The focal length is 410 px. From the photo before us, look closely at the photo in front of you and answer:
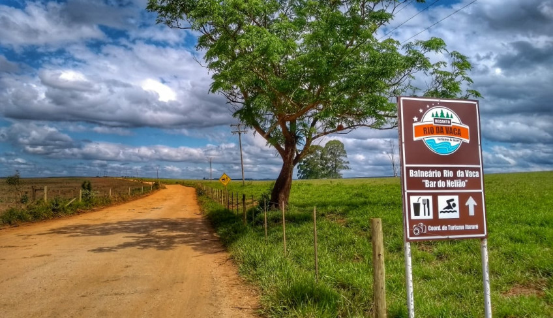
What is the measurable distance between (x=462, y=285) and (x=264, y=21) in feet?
40.5

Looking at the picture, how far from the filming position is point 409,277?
4555 mm

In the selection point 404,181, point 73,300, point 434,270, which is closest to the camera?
point 404,181

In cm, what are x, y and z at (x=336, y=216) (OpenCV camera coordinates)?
(245, 236, 1686)

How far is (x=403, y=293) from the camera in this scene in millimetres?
6957

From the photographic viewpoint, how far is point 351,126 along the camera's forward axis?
57.7 feet

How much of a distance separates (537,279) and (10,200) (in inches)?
1616

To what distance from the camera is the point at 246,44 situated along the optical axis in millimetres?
12602

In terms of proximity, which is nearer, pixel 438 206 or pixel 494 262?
pixel 438 206

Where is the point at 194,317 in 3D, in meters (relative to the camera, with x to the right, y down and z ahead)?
(-1.29, 2.47, 6.40)

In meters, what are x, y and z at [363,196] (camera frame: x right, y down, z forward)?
(5.06, 2.16, 23.83)

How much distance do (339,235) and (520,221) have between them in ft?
18.8

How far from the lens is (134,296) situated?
756cm

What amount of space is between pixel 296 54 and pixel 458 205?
11.5 metres

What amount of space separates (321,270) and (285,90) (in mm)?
7589

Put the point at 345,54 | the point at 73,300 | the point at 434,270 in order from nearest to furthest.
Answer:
the point at 73,300 → the point at 434,270 → the point at 345,54

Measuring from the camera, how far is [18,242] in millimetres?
13930

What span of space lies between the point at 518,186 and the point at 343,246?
24250mm

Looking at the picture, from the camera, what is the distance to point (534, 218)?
42.0 ft

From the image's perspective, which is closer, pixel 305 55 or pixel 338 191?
pixel 305 55

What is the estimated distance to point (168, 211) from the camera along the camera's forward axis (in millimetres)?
27359

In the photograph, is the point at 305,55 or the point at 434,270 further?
the point at 305,55

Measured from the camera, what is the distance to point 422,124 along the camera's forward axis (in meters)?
4.72
